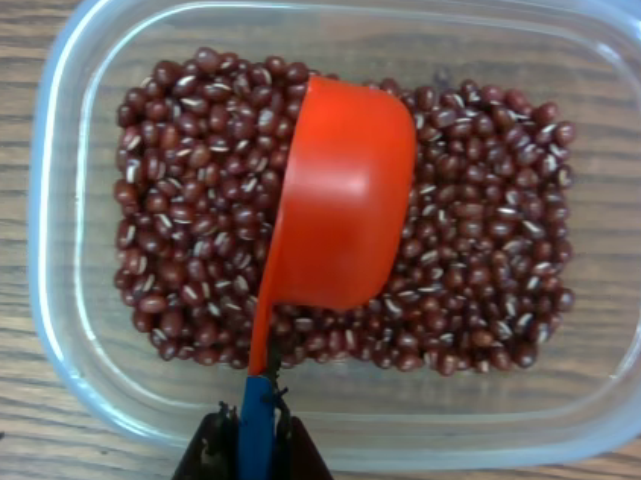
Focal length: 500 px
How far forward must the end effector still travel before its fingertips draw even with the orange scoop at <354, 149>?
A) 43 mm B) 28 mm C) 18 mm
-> A
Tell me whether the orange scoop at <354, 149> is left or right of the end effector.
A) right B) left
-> A
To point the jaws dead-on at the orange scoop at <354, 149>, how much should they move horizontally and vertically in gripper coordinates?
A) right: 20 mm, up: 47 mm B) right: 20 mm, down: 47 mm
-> A
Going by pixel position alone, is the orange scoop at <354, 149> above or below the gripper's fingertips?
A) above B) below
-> A
